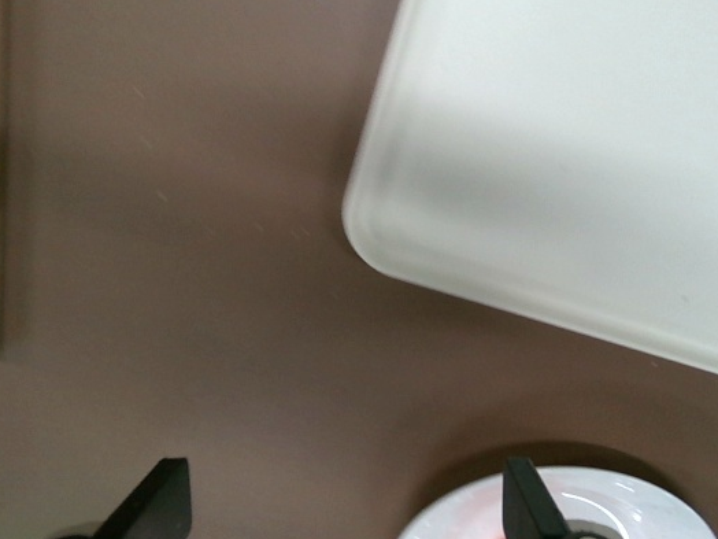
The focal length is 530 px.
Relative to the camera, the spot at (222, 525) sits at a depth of 40 centimetres.
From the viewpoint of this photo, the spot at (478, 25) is 25 centimetres away.
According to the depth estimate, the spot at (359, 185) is 28 centimetres from the camera.
